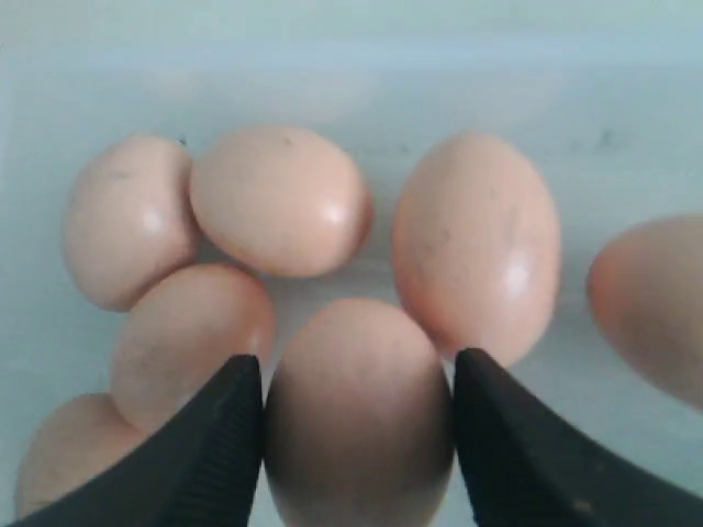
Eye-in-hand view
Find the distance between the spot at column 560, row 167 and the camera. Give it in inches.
6.8 in
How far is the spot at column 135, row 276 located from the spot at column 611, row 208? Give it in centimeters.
14.8 cm
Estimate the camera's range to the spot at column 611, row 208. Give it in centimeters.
16.6 cm
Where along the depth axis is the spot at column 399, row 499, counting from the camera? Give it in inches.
4.0 in
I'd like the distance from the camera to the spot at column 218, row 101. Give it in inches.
8.4 in
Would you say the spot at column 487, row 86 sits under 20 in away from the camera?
yes
